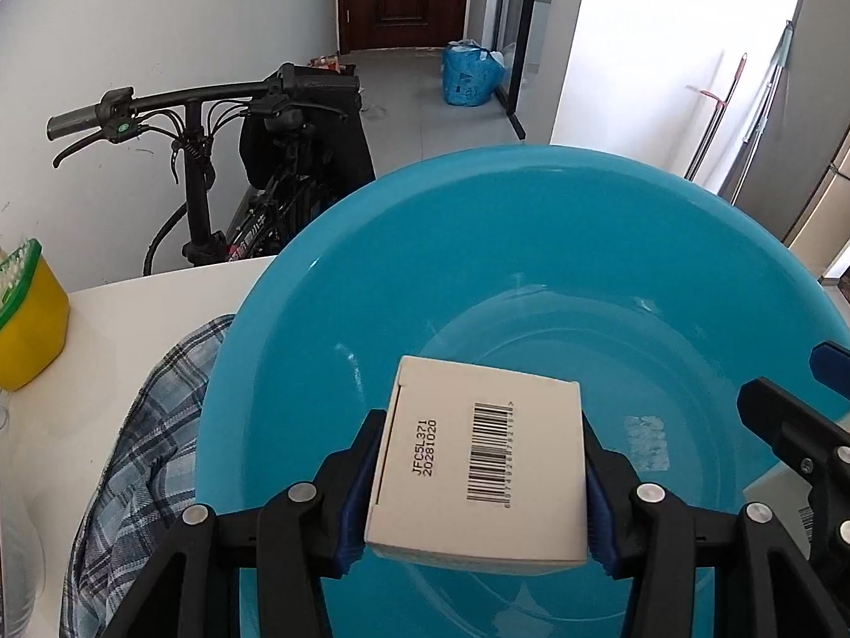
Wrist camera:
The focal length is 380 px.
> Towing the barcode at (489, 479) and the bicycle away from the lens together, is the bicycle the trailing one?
no
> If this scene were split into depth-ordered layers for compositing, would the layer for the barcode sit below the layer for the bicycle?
no
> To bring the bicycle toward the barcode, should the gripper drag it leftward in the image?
no
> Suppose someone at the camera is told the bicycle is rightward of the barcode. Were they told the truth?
no
